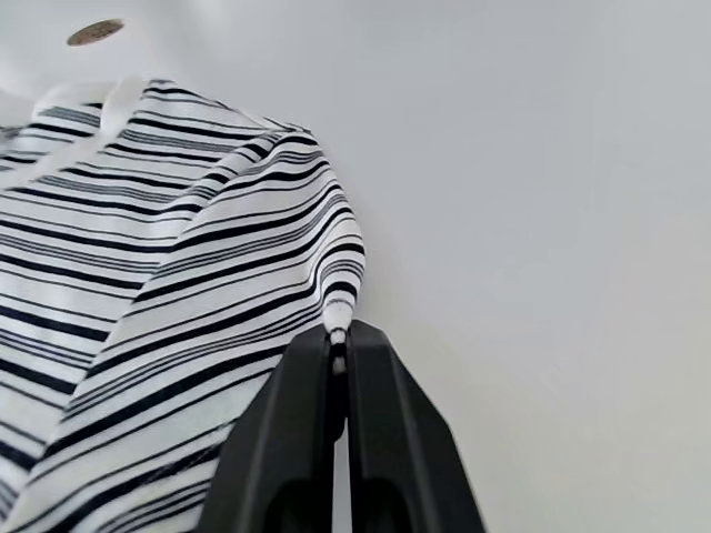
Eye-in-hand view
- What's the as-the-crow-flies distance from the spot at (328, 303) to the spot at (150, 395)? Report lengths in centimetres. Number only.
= 5.8
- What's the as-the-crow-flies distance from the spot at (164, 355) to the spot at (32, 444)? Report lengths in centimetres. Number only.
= 5.0
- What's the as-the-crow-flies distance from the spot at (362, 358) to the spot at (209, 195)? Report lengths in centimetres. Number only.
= 11.3
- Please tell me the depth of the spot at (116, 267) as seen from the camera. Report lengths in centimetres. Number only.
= 13.3
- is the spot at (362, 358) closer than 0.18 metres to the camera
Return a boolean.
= true
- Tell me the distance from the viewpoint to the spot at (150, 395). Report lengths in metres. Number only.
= 0.098
